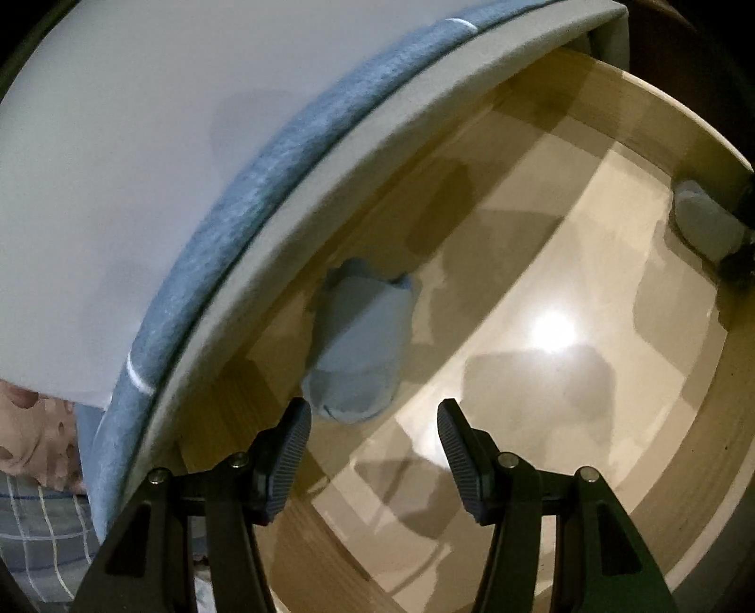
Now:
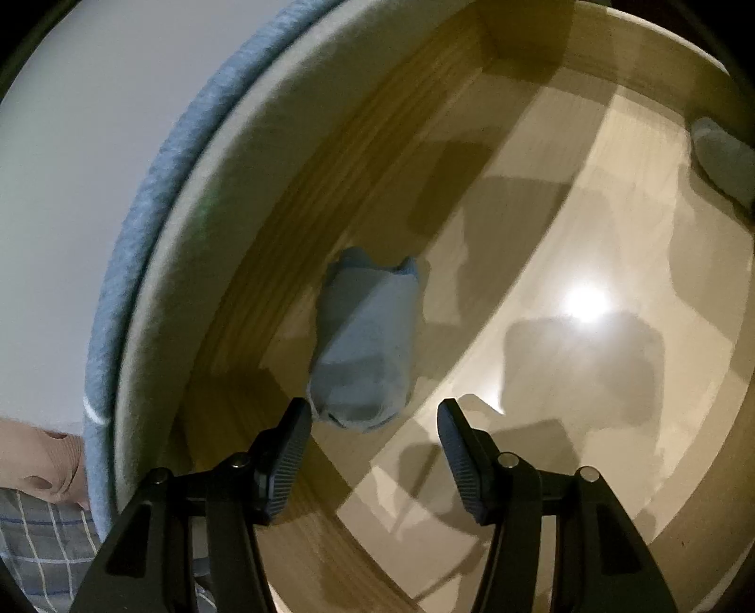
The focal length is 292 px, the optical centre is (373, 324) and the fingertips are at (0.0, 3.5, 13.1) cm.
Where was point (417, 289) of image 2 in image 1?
[411, 302]
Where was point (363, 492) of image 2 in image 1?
[340, 483]
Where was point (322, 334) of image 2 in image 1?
[324, 333]
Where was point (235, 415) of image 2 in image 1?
[222, 405]
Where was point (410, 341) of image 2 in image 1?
[401, 347]
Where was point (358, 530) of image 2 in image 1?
[333, 519]
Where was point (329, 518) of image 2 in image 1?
[305, 506]
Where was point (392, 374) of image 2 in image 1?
[384, 374]
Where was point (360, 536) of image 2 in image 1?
[335, 525]
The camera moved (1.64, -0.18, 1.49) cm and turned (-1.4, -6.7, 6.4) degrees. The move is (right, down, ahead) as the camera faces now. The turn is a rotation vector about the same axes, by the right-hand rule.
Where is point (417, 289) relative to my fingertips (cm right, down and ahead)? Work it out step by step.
Match in image 1: (411, 302)
Lens distortion: small
With the camera's turn undone = (411, 302) rotated by (1.4, 6.7, -6.4) degrees = (443, 288)
Parallax in x = 443 - 417 = 26 px
Pixels from centre = 443 - 373 = 70 px
Depth = (focal length · move right - pixels from centre · move ahead) / parallax = (292 · 1.64 - 70 · 1.49) / 26 = (478.88 - 104.3) / 26 = 374.58 / 26 = 14.4 cm
Right of the camera = (x - centre x) · depth / focal length = (417 - 373) · 14.4 / 292 = 2.2 cm
Down from the camera = (y - centre y) · depth / focal length = (289 - 324) · 14.4 / 292 = -1.7 cm
From the fingertips = (right, down, depth) - fingertips = (2.2, -1.7, 14.4) - (0.0, 3.5, 13.1) = (2.2, -5.2, 1.3) cm
If I closed now, would that point be between the fingertips? no
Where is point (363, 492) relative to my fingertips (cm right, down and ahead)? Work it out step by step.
Match in image 1: (340, 483)
Lens distortion: significant, but it mostly cancels in the depth
With the camera's turn undone = (340, 483) rotated by (1.4, 6.7, -6.4) degrees = (392, 474)
Parallax in x = 392 - 363 = 29 px
Pixels from centre = 392 - 373 = 19 px
Depth = (focal length · move right - pixels from centre · move ahead) / parallax = (292 · 1.64 - 19 · 1.49) / 29 = (478.88 - 28.31) / 29 = 450.57 / 29 = 15.5 cm
Right of the camera ≈ -0.6 cm
Down from the camera ≈ 10.1 cm
From the fingertips = (right, down, depth) - fingertips = (-0.6, 10.1, 15.5) - (0.0, 3.5, 13.1) = (-0.6, 6.6, 2.4) cm
If I closed now, would that point be between the fingertips? no
